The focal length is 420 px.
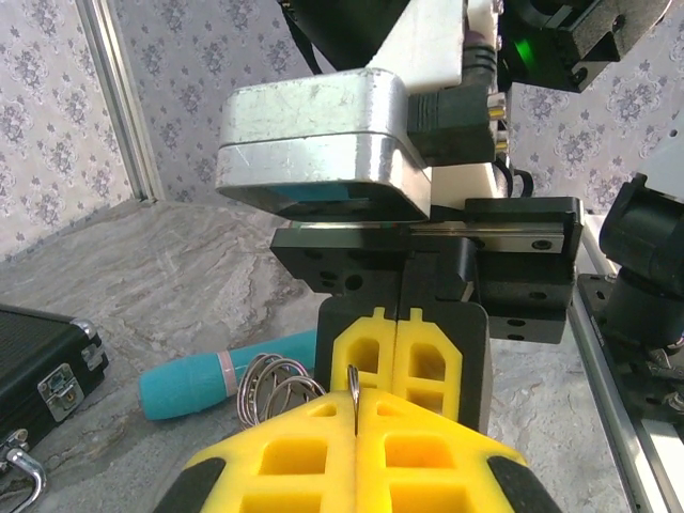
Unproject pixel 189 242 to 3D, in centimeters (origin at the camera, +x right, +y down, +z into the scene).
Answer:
(-22.9, -2.2, 60.7)

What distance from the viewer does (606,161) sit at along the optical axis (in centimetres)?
61.5

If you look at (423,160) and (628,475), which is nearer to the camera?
(423,160)

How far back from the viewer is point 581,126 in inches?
23.59

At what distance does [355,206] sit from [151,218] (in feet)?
2.19

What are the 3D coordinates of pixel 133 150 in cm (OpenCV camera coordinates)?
(-40.3, -20.1, 78.3)

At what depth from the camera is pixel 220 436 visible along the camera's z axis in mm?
322

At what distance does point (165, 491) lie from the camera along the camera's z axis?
28.4cm

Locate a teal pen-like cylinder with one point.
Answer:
[214, 379]

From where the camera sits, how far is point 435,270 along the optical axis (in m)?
0.12

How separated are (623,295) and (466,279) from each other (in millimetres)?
330

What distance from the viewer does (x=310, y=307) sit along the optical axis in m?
0.46

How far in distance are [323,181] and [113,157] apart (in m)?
0.82

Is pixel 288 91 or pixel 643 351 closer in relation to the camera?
pixel 288 91

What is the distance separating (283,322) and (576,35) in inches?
14.03

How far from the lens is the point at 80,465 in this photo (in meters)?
0.30

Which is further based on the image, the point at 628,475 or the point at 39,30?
the point at 39,30

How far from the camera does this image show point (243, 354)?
0.35m

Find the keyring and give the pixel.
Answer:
[353, 387]
